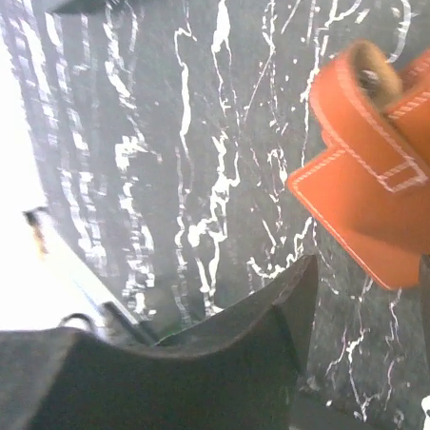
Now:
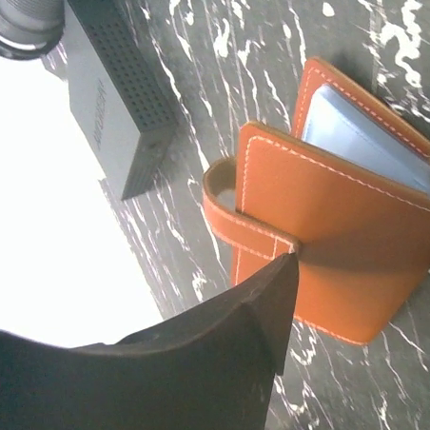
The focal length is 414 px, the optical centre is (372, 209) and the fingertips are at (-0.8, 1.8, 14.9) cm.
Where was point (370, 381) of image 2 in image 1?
[354, 315]
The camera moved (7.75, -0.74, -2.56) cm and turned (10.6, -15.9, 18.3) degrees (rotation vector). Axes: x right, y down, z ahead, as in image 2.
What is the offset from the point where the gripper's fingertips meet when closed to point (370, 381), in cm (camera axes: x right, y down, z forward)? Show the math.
Same point in image 1: (354, 315)
Lens distortion: small
Without the rotation = (354, 315) rotated by (-10.6, 15.9, -18.3) degrees = (524, 388)
Parallax in x = 524 − 370 = 154 px
Pixels from centre = 524 − 372 = 152 px
Depth = (focal length × move right − pixels from centre × move ahead) / parallax = (414 × 7.75 − 152 × (-2.56)) / 154 = (3208.5 − (-389.12)) / 154 = 3597.62 / 154 = 23.4 cm
Right of the camera = (x − centre x) × depth / focal length = (370 − 372) × 23.4 / 414 = -0.1 cm
Down from the camera = (y − centre y) × depth / focal length = (381 − 209) × 23.4 / 414 = 9.7 cm
Offset = (right, down, depth) − fingertips = (-0.1, 9.7, 23.4) − (-0.8, 1.8, 14.9) = (0.7, 7.9, 8.5) cm
If I closed now, would that point be between the fingertips? no
